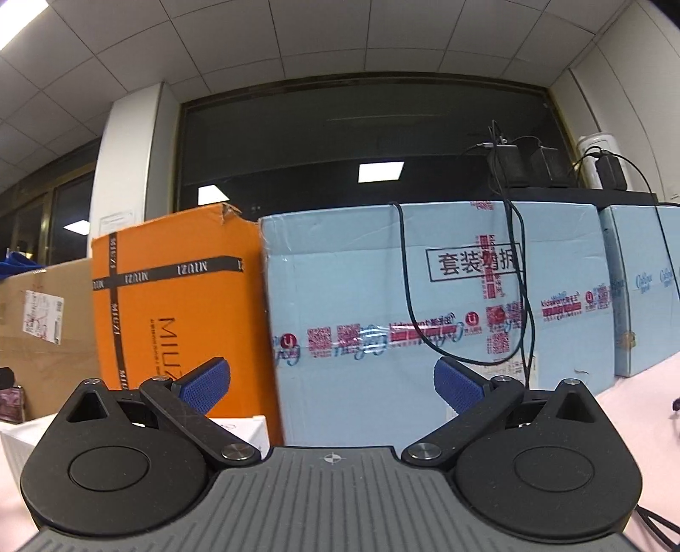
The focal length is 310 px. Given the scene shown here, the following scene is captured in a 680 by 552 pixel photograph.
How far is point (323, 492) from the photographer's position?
0.05m

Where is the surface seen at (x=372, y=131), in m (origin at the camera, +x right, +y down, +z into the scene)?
(0.418, -1.487, 2.831)

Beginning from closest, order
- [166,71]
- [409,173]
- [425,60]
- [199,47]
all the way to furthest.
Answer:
[199,47], [166,71], [425,60], [409,173]

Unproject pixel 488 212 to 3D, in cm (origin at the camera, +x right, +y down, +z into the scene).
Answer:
(18.7, -8.5, 33.5)

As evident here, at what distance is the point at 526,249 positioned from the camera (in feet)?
1.09

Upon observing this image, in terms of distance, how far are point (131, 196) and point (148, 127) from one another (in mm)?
521

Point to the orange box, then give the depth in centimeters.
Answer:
(170,305), 29.5 centimeters

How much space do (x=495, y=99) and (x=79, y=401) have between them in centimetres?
322.1

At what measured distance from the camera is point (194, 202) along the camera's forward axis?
8.391 ft

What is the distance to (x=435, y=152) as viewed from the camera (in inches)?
127.87

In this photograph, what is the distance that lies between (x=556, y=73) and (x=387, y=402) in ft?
10.42

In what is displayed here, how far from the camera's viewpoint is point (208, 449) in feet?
0.19

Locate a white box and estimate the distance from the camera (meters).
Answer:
[238, 424], 0.226 meters

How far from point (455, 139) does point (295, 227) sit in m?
3.39

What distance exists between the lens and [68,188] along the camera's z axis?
2275mm

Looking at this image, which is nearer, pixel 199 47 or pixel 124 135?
pixel 199 47

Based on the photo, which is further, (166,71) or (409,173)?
(409,173)

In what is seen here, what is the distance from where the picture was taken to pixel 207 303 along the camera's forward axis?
0.29 metres

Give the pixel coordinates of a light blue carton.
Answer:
(425,305)

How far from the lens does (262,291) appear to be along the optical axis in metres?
0.34
